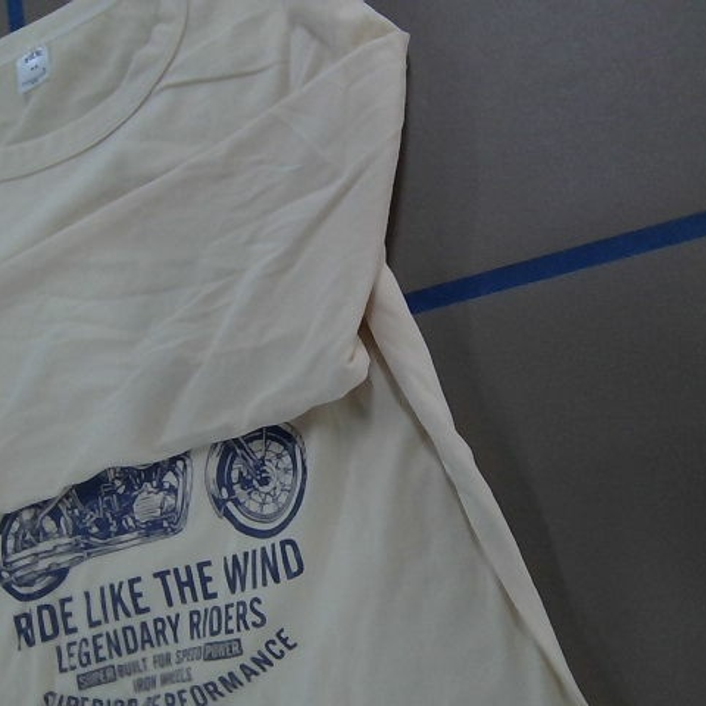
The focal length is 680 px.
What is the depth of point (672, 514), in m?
0.264
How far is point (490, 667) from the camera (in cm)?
27.2
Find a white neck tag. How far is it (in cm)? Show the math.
Position in the image: (33, 66)
Edge pixels: (16, 77), (49, 61)
Apparent size = sqrt((49 - 16)^2 + (77 - 61)^2) = 37 px
True size ≈ 2.1 cm
Distance from the camera = focal length * true size / apparent size = 680 * 2.1 / 37 = 38.6 cm
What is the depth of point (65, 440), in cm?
32.4
